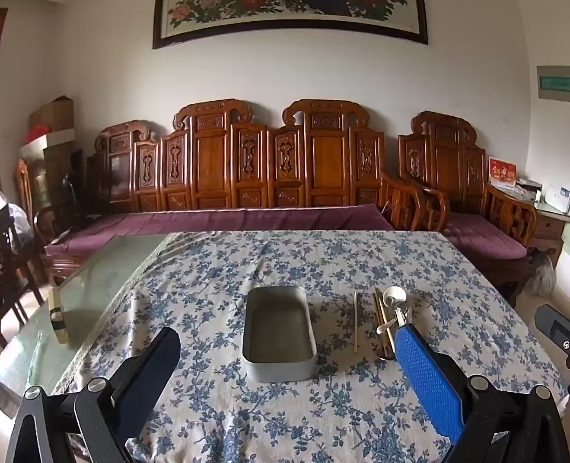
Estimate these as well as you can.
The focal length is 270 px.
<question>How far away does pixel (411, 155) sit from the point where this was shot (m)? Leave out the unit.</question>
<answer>1.48</answer>
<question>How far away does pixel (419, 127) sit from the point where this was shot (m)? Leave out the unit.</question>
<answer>1.44</answer>
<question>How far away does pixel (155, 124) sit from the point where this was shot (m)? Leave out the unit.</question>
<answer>1.54</answer>
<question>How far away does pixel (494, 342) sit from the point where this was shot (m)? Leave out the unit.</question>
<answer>0.41</answer>
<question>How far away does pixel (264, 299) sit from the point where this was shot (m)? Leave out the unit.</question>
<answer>0.56</answer>
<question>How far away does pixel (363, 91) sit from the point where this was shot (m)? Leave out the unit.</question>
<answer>1.43</answer>
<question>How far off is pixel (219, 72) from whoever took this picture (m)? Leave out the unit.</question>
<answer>1.42</answer>
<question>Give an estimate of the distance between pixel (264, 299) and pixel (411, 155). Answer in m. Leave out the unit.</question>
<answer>1.39</answer>
